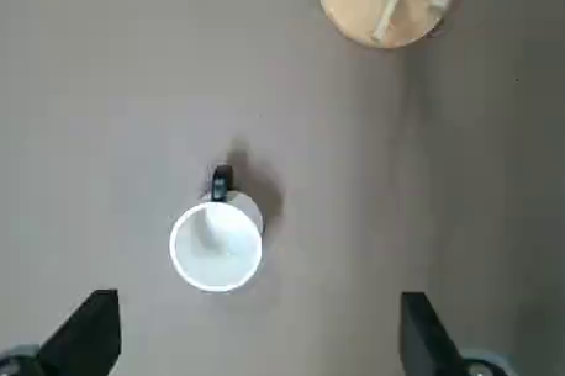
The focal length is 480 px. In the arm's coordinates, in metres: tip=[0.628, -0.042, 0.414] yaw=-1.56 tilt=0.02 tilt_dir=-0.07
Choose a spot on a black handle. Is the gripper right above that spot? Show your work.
Black handle: at (225, 174)
Spot straight below the gripper: (286, 148)
Error right in the image ~ -0.066 m
Error up in the image ~ -0.022 m
Image right, in the arm's axes = (cos(yaw), sin(yaw)) = (cos(-1.56), sin(-1.56)) = (0.011, -1.000)
Image up, in the arm's axes = (-sin(yaw), cos(yaw)) = (1.000, 0.011)
Move = error right * image right + error up * image up = -0.066 * (0.011, -1.000) + (-0.022) * (1.000, 0.011) = (-0.023, 0.066) m
New position = tip + move = (0.628, -0.042) + (-0.023, 0.066) = (0.605, 0.024) m
Distance to move = sqrt((-0.023)**2 + 0.066**2) = 0.070 m
Lined up (within 0.02 m)? 0.070 >= 0.02, so no
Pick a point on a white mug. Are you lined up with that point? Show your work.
White mug: at (216, 236)
Spot straight below the gripper: (286, 148)
Error right in the image ~ -0.086 m
Error up in the image ~ -0.107 m
Image right, in the arm's axes = (cos(yaw), sin(yaw)) = (cos(-1.56), sin(-1.56)) = (0.011, -1.000)
Image up, in the arm's axes = (-sin(yaw), cos(yaw)) = (1.000, 0.011)
Move = error right * image right + error up * image up = -0.086 * (0.011, -1.000) + (-0.107) * (1.000, 0.011) = (-0.108, 0.085) m
New position = tip + move = (0.628, -0.042) + (-0.108, 0.085) = (0.520, 0.043) m
Distance to move = sqrt((-0.108)**2 + 0.085**2) = 0.137 m
Lined up (within 0.02 m)? 0.137 >= 0.02, so no
